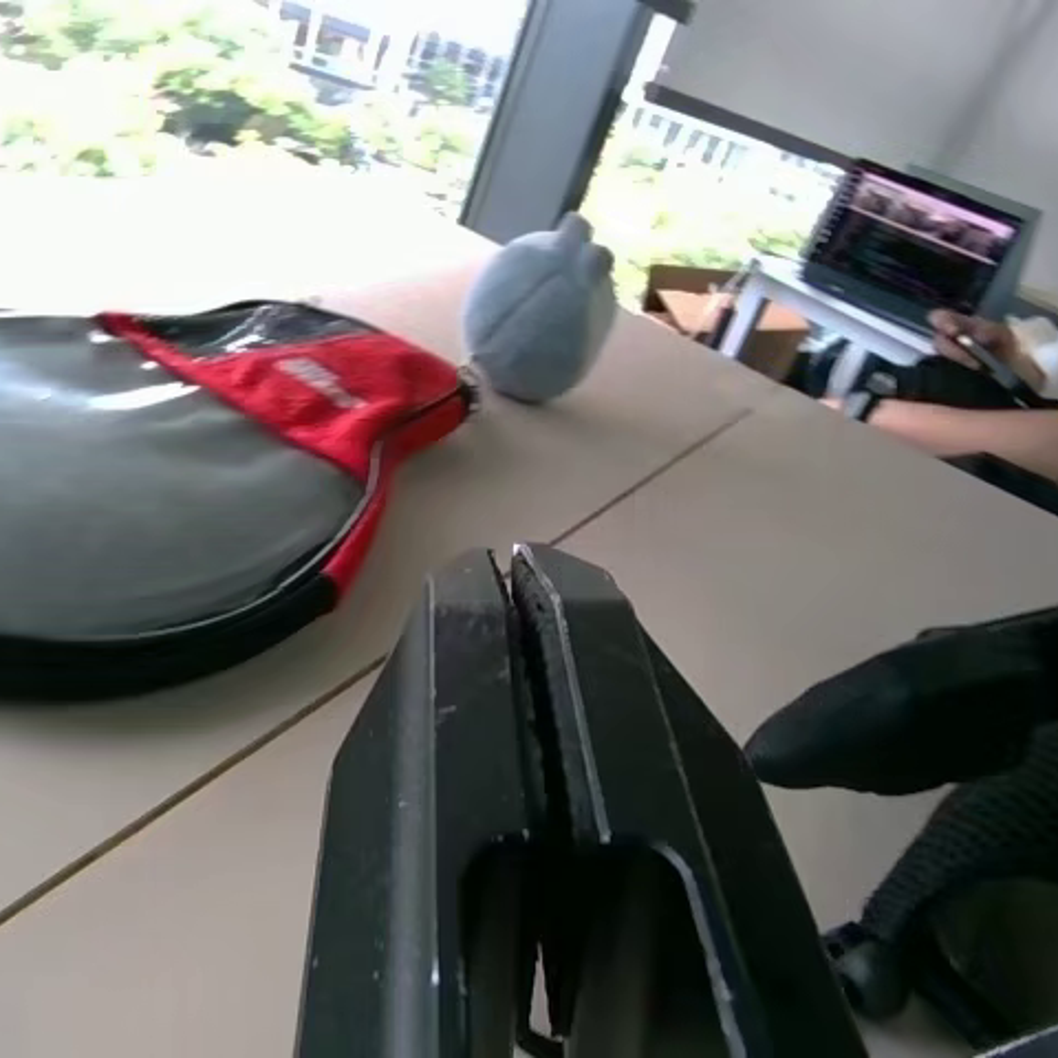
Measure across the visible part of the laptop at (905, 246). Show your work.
Actual span ≈ 22.9 cm
Opposite edges: (824, 214), (999, 285)
Span in the image = √((999 - 824)² + (285 - 214)²) = 189 px
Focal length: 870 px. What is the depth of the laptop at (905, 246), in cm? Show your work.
Depth = focal length × actual span / span in the image = 870 × 22.9 / 189 = 105.4 cm
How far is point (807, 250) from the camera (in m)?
1.123
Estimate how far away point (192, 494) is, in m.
0.244
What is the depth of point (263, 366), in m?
0.309
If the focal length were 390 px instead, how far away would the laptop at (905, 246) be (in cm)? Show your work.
Depth = focal length × actual span / span in the image = 390 × 22.9 / 189 = 47.3 cm
